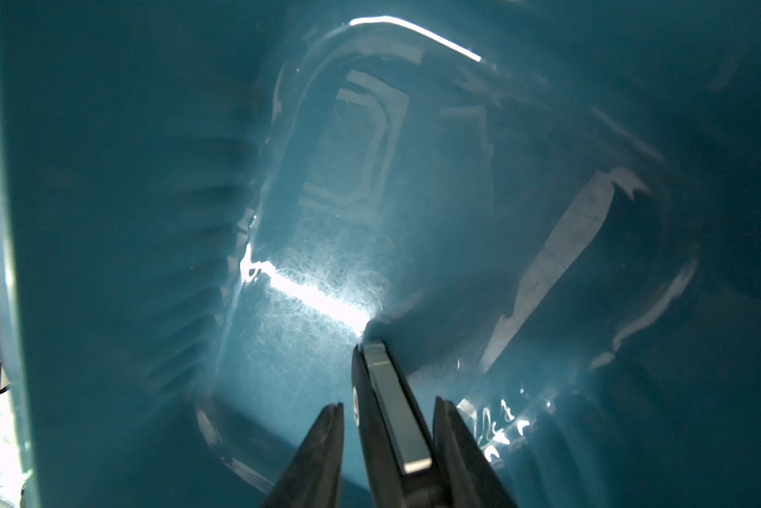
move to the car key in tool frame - right: 1 millimetre, up: 10 millimetres and back: 4 millimetres
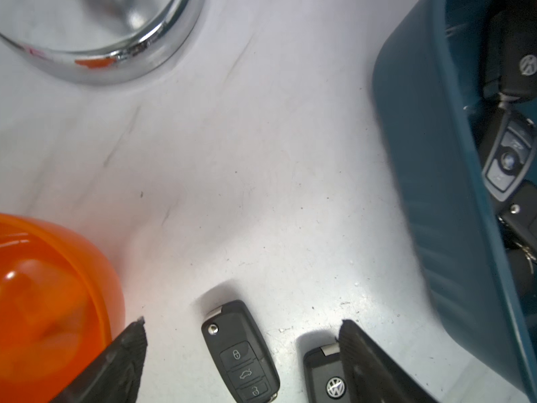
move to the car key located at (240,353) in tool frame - right: 3 millimetres, down: 60 millimetres and forward: 27 millimetres
